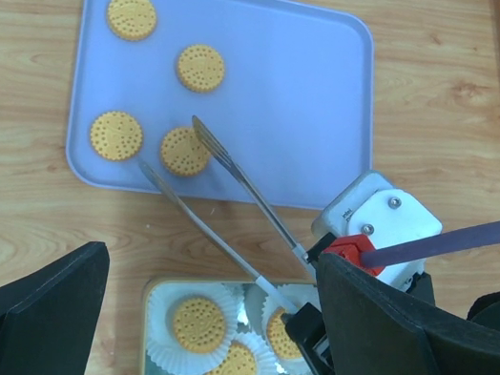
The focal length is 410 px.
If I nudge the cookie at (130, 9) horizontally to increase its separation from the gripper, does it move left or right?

Left.

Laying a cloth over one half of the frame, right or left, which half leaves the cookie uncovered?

Right.

